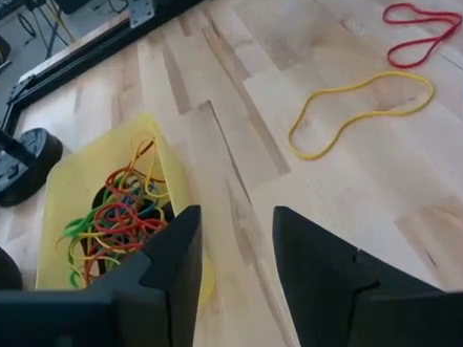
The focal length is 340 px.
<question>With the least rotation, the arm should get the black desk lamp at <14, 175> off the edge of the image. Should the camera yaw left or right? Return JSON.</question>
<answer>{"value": "right"}</answer>
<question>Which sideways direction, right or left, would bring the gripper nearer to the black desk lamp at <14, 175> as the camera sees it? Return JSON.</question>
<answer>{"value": "left"}</answer>
